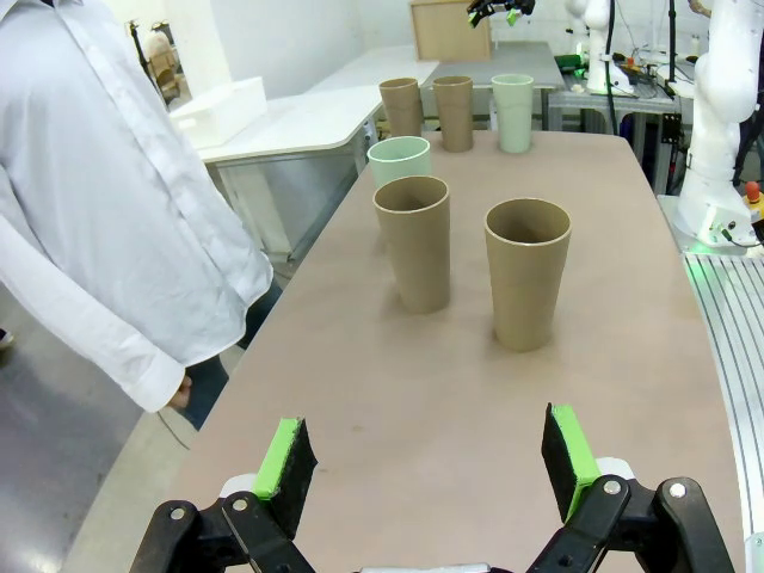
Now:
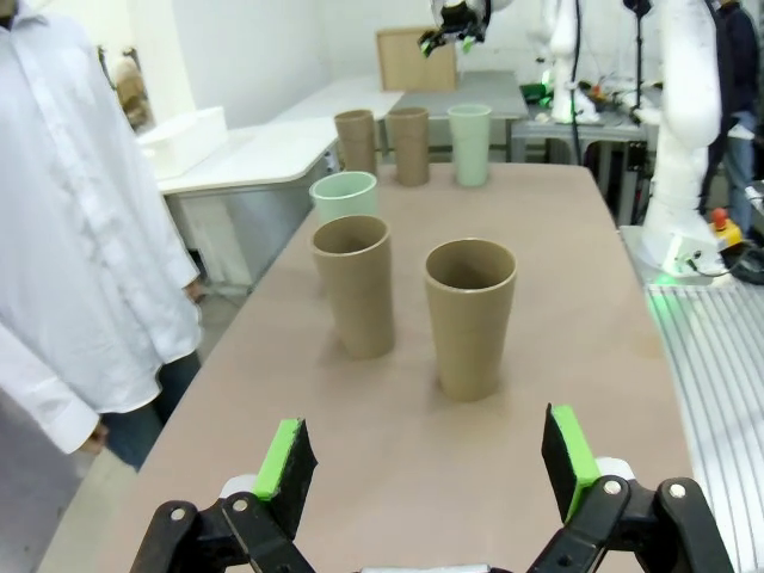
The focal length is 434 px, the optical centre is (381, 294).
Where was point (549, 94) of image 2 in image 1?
[584, 66]
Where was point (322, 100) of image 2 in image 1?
[359, 71]
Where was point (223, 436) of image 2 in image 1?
[286, 388]
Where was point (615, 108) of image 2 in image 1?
[649, 80]
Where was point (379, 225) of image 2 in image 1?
[438, 185]
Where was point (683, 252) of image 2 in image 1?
[718, 222]
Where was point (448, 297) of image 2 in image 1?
[509, 250]
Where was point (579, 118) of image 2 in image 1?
[614, 90]
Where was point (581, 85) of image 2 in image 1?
[616, 57]
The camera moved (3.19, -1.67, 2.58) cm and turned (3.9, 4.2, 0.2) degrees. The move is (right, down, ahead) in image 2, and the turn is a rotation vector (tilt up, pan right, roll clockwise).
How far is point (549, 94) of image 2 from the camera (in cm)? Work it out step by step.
In image 1: (584, 66)
Lens distortion: too large to triangulate
Depth ≈ 200.9 cm
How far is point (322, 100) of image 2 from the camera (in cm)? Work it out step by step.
In image 1: (359, 71)
Lens distortion: too large to triangulate
Depth ≈ 224.6 cm
